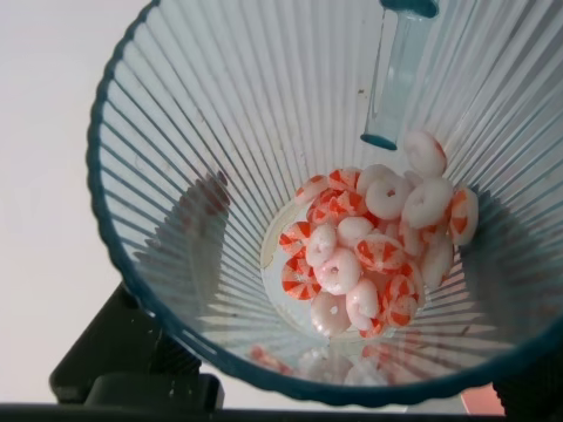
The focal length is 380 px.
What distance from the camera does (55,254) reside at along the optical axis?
1.268 ft

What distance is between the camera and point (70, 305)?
0.394m

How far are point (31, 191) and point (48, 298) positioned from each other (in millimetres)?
108

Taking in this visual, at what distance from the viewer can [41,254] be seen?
1.270ft

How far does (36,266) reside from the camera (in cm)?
38.9

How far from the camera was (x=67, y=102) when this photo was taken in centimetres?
36.0

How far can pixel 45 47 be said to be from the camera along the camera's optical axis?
35.2cm

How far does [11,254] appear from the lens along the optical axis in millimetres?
388

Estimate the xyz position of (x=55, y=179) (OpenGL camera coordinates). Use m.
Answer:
(-0.216, 0.030, -0.374)

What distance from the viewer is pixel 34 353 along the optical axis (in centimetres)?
40.4

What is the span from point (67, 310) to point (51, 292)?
0.024 meters

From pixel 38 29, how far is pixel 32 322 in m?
0.284

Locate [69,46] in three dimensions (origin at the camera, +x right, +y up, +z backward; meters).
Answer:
(-0.190, 0.149, -0.351)
